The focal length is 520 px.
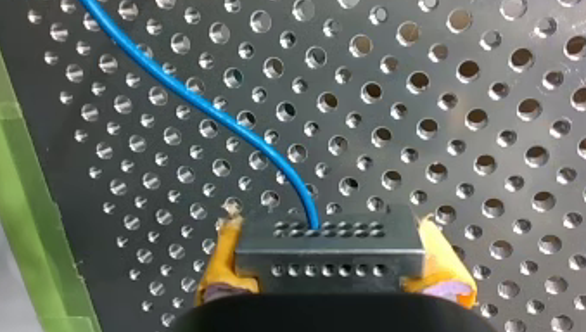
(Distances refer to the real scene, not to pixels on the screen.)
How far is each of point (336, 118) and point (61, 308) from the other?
208 mm

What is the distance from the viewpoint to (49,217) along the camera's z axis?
29.6cm

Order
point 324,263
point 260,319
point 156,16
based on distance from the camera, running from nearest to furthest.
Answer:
point 260,319 → point 324,263 → point 156,16

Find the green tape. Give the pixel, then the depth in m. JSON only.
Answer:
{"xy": [4, 161], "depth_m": 0.292}

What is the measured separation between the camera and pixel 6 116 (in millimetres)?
282

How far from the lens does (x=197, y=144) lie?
0.833 ft

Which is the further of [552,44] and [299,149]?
[299,149]

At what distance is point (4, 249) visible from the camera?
0.32 metres

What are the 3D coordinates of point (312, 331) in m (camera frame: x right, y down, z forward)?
(0.003, 0.025, 0.078)

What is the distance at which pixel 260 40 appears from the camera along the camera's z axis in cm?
22.8

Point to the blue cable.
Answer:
(208, 108)

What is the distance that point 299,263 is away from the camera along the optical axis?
0.363ft

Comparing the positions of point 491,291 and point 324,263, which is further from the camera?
point 491,291

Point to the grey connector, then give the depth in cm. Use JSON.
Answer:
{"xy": [329, 246], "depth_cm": 11.0}

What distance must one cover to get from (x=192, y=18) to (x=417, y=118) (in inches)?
4.28

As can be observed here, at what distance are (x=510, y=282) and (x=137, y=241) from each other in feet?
0.62

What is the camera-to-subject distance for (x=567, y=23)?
0.627 ft

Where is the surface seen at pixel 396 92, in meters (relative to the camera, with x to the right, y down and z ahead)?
(0.044, -0.031, 0.218)

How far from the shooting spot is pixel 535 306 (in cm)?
23.4

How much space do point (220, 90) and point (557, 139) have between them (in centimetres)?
14.6
